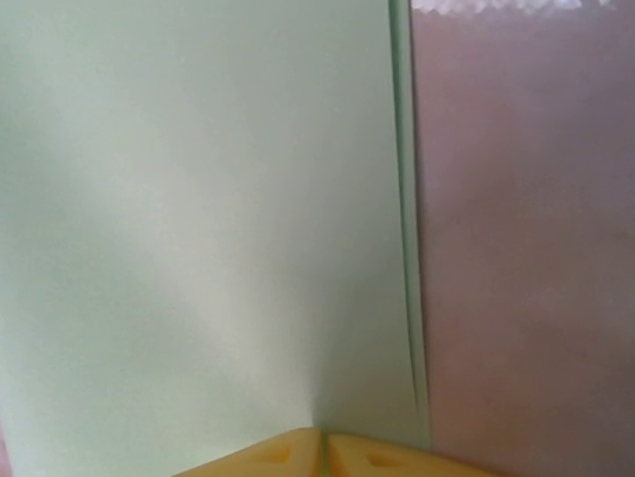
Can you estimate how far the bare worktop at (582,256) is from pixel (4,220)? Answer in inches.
4.5

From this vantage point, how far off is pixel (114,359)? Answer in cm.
11.5

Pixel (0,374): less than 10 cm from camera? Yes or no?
No

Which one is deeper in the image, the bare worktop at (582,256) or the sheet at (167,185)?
sheet

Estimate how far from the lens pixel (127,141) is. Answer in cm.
8.7

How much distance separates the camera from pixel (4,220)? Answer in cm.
11.8

